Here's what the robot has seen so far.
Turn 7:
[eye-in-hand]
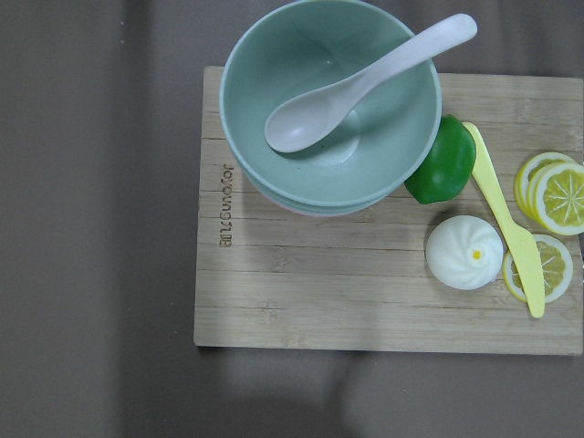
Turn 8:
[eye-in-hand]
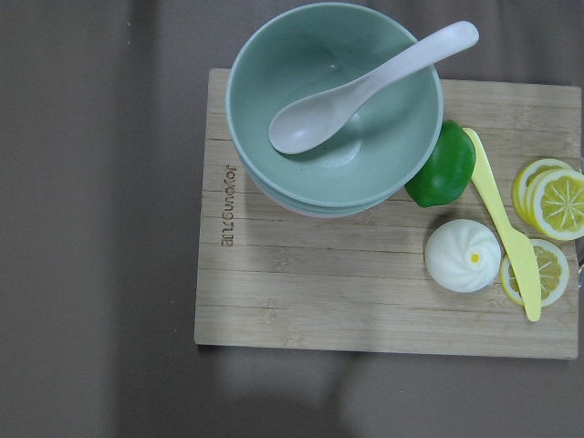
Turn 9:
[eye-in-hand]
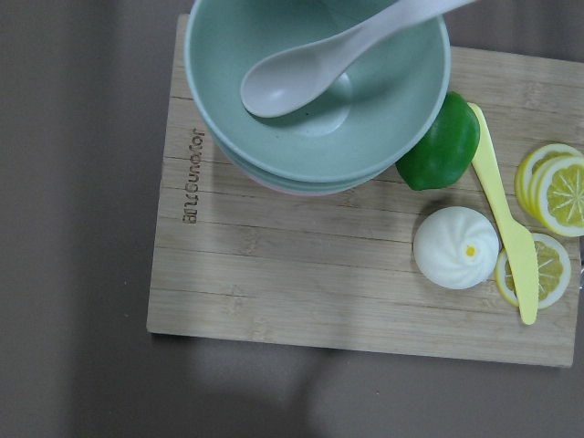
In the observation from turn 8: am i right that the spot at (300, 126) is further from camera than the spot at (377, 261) No
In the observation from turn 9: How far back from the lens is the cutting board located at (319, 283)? 322 mm
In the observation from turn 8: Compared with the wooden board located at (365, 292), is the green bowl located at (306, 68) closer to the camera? Yes
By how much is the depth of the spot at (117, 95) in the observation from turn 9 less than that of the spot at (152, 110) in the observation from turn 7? 50 mm
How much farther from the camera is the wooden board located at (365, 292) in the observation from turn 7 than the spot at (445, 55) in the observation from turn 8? 104 mm
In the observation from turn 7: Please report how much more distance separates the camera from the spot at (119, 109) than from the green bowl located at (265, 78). 87 mm
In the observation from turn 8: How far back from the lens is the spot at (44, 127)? 381 mm
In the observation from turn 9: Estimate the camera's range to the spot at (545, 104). 329 mm
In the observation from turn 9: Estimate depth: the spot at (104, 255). 329 mm
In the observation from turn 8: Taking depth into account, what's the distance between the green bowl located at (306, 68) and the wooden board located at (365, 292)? 190 mm
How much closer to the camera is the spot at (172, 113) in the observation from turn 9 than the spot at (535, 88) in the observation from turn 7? 51 mm
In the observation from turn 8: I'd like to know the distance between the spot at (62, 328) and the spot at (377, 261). 285 mm
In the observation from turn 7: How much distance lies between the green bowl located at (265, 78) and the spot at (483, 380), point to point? 314 mm
